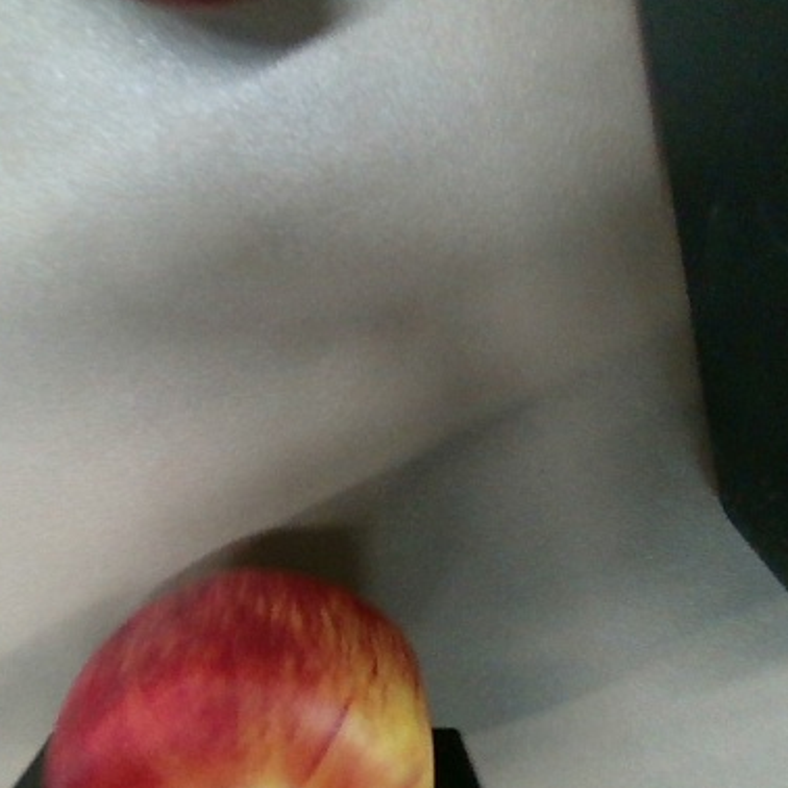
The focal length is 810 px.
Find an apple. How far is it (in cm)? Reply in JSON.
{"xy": [240, 759], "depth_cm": 12.7}
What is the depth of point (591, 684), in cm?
18.7
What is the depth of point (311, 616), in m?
0.146
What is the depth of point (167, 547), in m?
0.171
